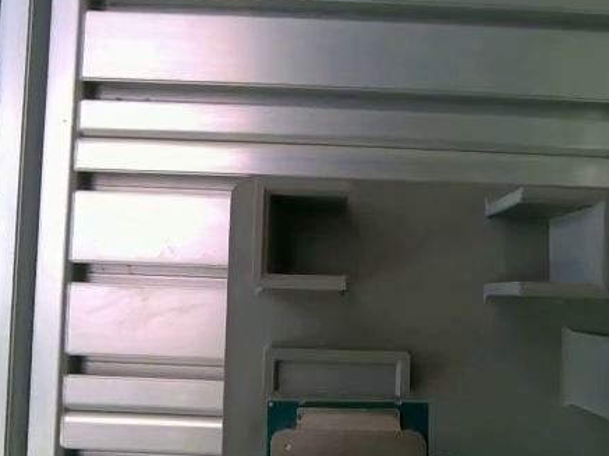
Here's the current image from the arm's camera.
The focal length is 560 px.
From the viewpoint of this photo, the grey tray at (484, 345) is 228 mm away.
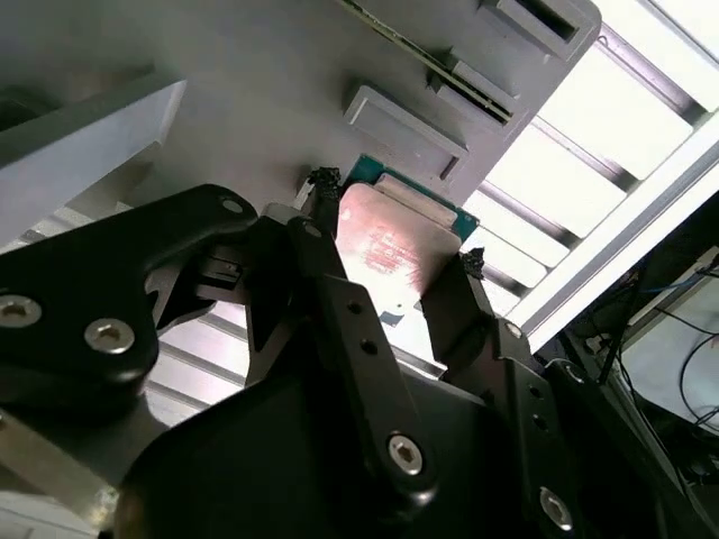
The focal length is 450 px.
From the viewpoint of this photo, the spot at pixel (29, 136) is 117 mm away.
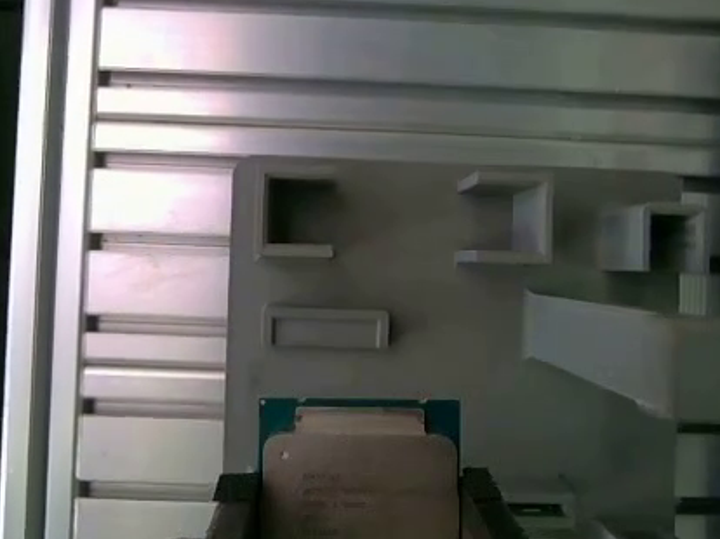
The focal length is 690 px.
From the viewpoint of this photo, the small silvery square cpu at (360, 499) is 153 mm away.
